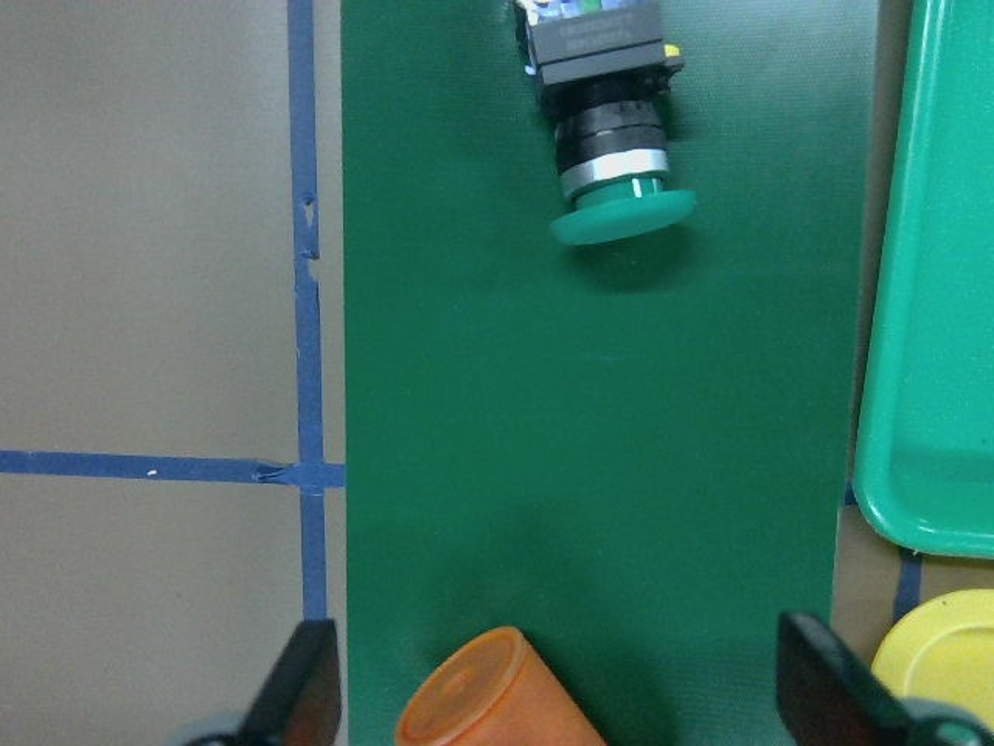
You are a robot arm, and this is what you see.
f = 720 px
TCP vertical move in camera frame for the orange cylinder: down
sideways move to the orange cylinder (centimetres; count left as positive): +1.3
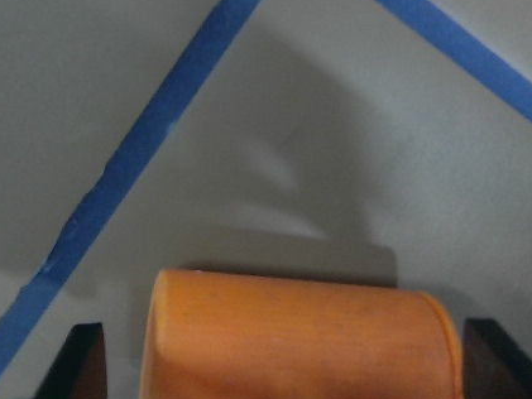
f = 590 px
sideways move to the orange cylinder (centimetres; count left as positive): +0.8
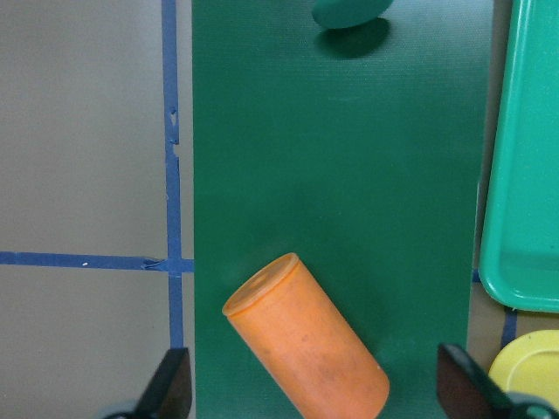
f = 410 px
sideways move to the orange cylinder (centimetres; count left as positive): +1.1
